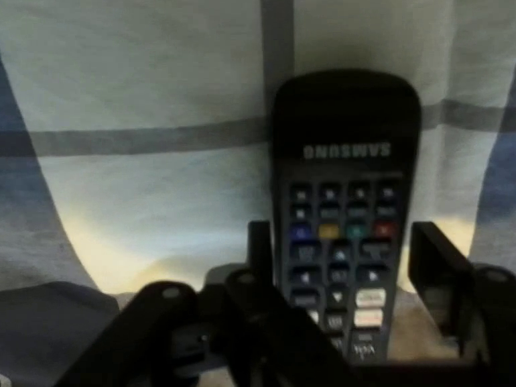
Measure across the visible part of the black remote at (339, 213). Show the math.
True span ≈ 4.6 cm
Edge pixels: (271, 206), (408, 220)
Span in the image = sqrt((408 - 271)^2 + (220 - 206)^2) = 138 px
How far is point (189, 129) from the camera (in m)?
0.159
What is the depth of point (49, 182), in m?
0.168
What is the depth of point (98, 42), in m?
0.141
